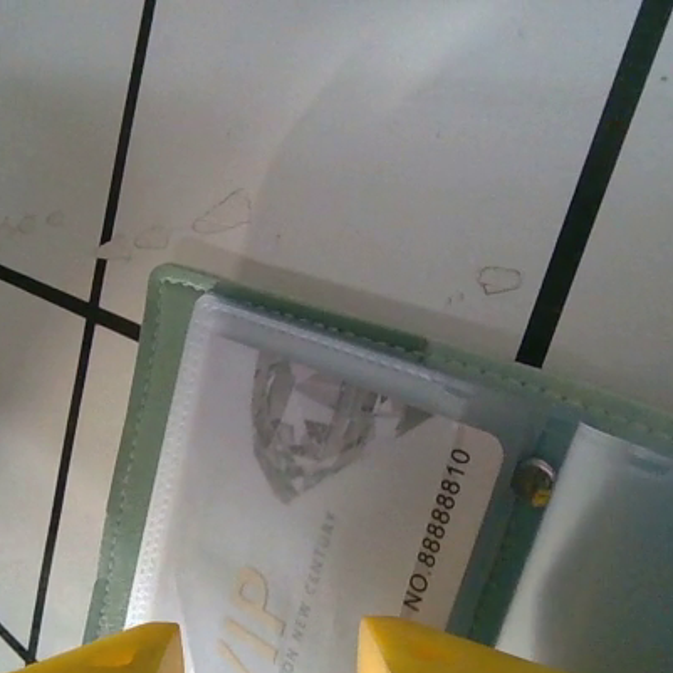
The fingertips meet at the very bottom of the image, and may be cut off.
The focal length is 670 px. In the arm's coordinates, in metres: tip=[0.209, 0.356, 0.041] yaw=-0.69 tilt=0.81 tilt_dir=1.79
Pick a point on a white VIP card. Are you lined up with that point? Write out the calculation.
White VIP card: pixel (302, 489)
Going straight down, the gripper lands at: (332, 624)
Error right in the image: about -0.004 m
Error up in the image: about 0.022 m
Image right, in the arm's axes = (cos(yaw), sin(yaw)) = (cos(-0.69), sin(-0.69)) = (0.771, -0.637)
Image up, in the arm's axes = (-sin(yaw), cos(yaw)) = (0.637, 0.771)
Move = error right * image right + error up * image up = -0.004 * (0.771, -0.637) + 0.022 * (0.637, 0.771) = (0.011, 0.020) m
Target = tip + move = (0.209, 0.356) + (0.011, 0.020) = (0.220, 0.376) m
Distance to move = sqrt(0.011^2 + 0.020^2) = 0.023 m
Lined up (within 0.02 m)? 0.023 >= 0.02, so no
